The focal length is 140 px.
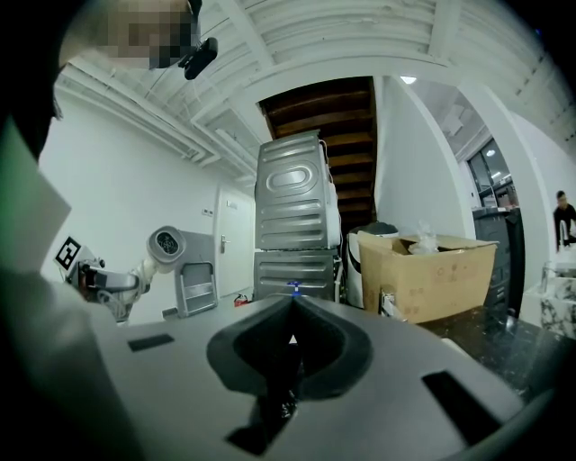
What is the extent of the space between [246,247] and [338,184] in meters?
2.290

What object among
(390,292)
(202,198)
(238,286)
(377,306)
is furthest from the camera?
(238,286)

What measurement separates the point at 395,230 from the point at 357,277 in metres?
0.601

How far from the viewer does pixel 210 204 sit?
211.4 cm

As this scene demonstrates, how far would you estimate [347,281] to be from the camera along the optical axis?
130.2cm

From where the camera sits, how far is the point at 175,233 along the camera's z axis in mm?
196

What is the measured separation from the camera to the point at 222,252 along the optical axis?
2287 millimetres

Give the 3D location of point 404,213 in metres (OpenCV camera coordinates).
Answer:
(1.155, -0.157, 1.159)

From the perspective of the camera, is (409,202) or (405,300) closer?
(405,300)

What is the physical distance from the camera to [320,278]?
0.713m

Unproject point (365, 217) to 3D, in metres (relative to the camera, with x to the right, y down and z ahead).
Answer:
(1.382, -0.219, 2.370)

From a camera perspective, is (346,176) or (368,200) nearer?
(346,176)

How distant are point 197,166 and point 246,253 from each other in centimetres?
198.9

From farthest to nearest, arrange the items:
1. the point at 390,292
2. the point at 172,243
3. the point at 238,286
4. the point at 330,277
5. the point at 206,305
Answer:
the point at 238,286 → the point at 206,305 → the point at 330,277 → the point at 390,292 → the point at 172,243

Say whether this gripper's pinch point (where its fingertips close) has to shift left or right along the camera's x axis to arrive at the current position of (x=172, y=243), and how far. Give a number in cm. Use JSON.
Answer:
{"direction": "left", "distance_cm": 20.6}

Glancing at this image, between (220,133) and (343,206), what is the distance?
2193 mm

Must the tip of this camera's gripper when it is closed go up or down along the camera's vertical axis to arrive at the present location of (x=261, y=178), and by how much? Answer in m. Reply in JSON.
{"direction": "up", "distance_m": 0.415}

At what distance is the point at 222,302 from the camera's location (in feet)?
6.378

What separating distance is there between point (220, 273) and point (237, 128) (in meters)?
2.350

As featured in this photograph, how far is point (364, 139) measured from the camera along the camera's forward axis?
135.2cm

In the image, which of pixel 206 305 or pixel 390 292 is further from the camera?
pixel 206 305

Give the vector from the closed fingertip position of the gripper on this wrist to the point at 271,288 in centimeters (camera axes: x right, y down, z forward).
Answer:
(-12.7, 32.0, 69.1)

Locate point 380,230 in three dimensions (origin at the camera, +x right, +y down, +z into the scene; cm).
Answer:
(82.1, 1.8, 114.1)

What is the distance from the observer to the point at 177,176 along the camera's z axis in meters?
1.540

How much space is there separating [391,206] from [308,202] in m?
1.385

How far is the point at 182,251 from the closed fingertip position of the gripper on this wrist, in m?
0.206

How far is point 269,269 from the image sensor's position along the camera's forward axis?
816 millimetres
